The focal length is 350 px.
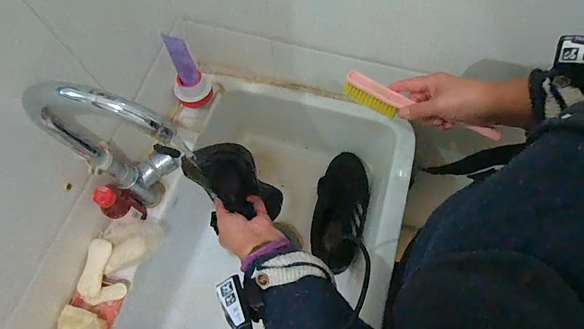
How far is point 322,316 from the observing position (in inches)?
14.52

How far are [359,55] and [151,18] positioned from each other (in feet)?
1.186

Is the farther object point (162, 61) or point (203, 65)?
point (203, 65)

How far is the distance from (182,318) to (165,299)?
5.0 cm

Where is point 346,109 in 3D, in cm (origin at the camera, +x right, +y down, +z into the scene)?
(10.7, -10.9, 68.2)

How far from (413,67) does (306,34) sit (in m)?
0.185

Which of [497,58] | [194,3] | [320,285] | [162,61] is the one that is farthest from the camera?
[162,61]

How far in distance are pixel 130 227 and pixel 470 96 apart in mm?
538

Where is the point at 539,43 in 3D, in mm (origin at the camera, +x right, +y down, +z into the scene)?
(336, -164, 468)

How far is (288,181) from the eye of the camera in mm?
802

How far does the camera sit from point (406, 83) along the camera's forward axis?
0.503 metres

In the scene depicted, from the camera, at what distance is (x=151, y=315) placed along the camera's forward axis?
0.663m

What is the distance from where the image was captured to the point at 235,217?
485 mm

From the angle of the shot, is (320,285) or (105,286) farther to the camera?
(105,286)

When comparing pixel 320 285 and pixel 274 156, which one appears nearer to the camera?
pixel 320 285

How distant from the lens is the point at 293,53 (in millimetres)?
622

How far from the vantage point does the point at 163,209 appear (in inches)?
23.90

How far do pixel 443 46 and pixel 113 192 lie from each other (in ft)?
1.795

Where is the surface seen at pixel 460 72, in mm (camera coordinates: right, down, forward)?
(267, -146, 547)

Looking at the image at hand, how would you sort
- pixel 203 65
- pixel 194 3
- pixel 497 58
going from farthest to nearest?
pixel 203 65, pixel 194 3, pixel 497 58

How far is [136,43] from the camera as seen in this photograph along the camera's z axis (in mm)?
616

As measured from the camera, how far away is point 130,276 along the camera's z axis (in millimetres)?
561
